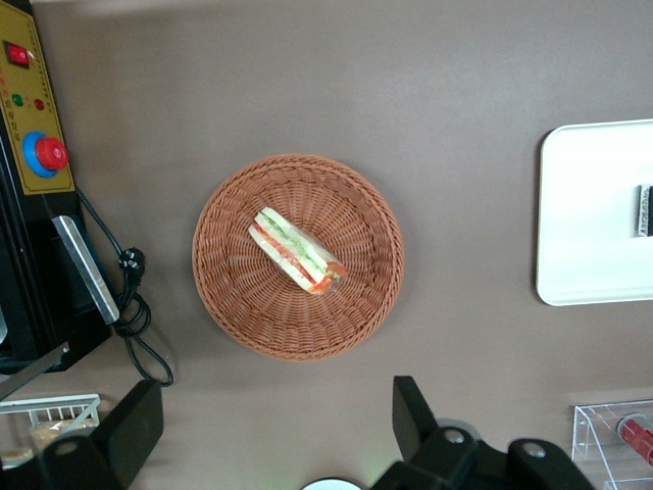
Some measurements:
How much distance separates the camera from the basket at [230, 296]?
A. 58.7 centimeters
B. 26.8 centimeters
A
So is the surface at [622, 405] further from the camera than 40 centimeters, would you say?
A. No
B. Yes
B
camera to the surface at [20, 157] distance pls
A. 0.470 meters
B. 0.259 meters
A
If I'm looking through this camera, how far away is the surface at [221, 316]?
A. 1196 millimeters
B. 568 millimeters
B
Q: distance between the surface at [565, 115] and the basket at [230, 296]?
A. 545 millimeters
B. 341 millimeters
A
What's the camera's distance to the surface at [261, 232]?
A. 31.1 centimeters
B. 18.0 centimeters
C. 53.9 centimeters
C
